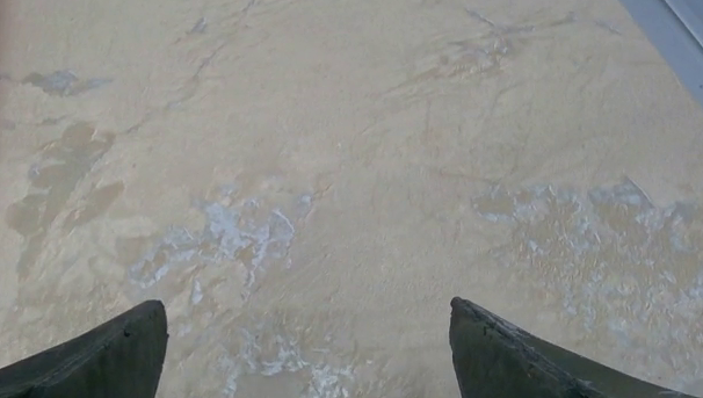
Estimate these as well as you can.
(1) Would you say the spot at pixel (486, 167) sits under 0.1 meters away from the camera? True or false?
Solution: False.
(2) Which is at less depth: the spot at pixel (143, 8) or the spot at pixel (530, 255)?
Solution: The spot at pixel (530, 255).
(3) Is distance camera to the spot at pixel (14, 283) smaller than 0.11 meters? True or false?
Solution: False.
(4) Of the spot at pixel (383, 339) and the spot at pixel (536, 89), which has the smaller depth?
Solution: The spot at pixel (383, 339).
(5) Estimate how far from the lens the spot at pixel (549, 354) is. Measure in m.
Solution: ~0.100 meters.
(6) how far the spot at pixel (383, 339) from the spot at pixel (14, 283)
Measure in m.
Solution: ~0.143 meters.
